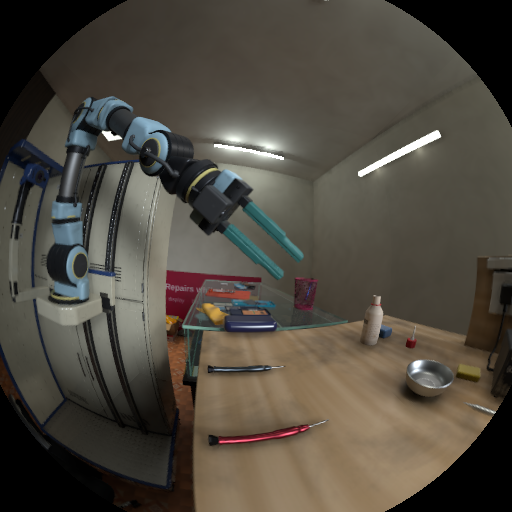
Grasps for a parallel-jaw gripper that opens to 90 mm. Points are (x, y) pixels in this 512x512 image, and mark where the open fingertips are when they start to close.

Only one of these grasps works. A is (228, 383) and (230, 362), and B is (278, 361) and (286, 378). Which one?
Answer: A

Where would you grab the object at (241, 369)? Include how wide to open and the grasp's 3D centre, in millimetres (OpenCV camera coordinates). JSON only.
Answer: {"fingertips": [[242, 383], [245, 361]], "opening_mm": 57, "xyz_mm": [-17, 164, 206]}

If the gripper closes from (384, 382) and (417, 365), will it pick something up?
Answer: No

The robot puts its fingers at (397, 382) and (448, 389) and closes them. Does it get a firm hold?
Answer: Yes

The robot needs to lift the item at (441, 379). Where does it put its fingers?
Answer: [[399, 378], [448, 395]]

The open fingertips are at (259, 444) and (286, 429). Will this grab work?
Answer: No

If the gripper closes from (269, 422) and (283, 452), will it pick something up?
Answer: Yes

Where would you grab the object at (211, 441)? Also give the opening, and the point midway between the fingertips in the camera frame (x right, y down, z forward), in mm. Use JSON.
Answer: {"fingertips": [[269, 425], [279, 449]], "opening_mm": 31, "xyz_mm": [16, 161, 92]}

